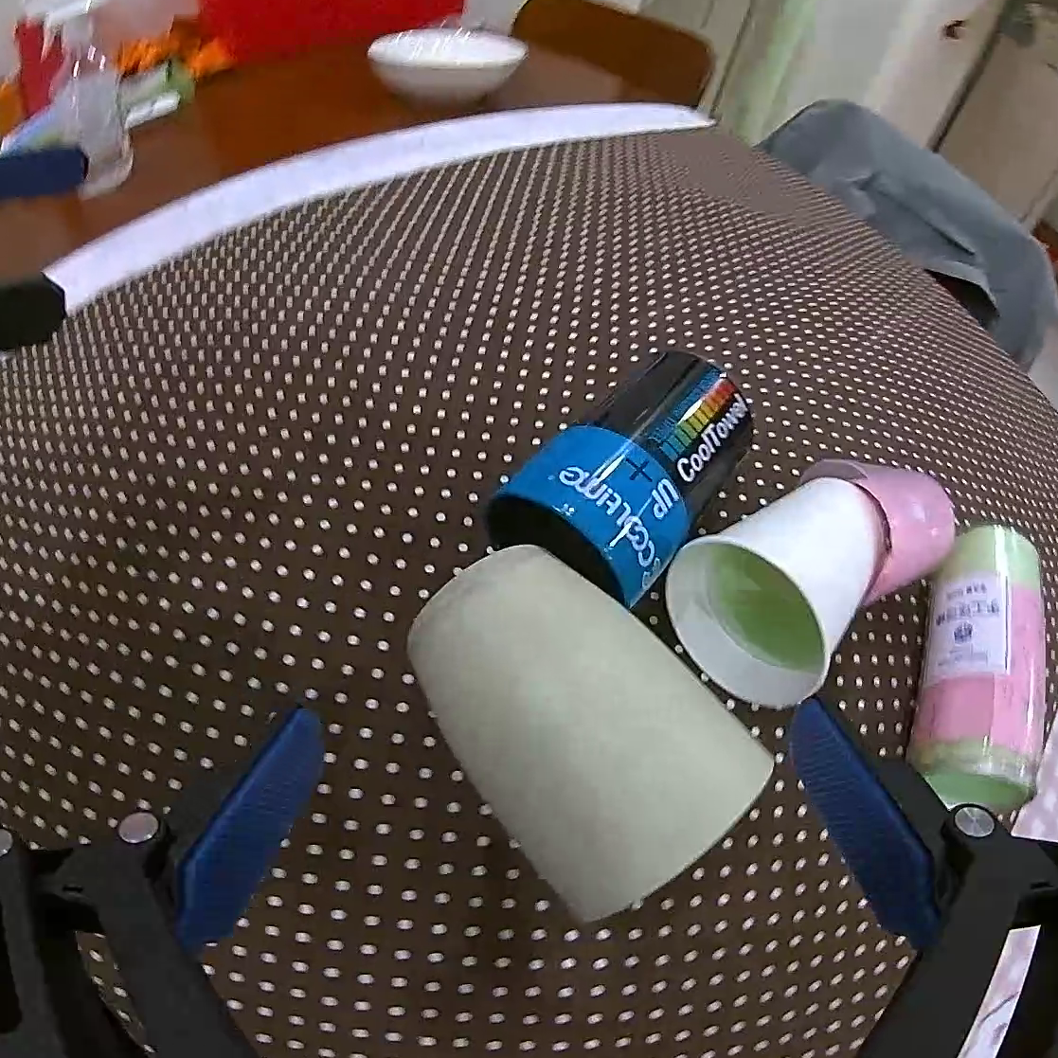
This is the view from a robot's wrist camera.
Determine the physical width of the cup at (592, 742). Roughly 56mm
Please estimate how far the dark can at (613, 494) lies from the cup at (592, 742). Roughly 89mm
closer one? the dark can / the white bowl The dark can
